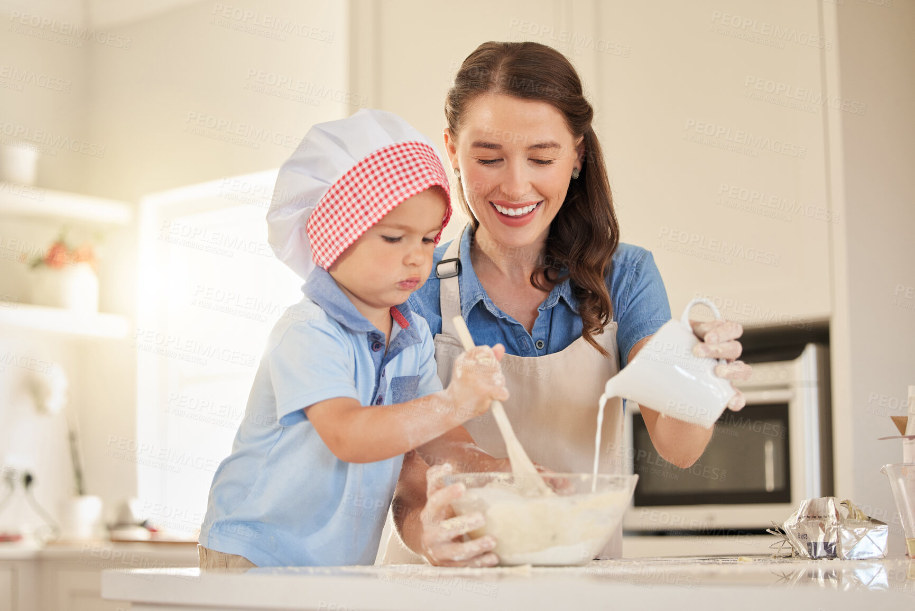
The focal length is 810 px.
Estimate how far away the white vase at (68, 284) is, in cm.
315.4
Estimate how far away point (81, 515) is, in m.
3.043
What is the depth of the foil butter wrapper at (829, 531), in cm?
95.4
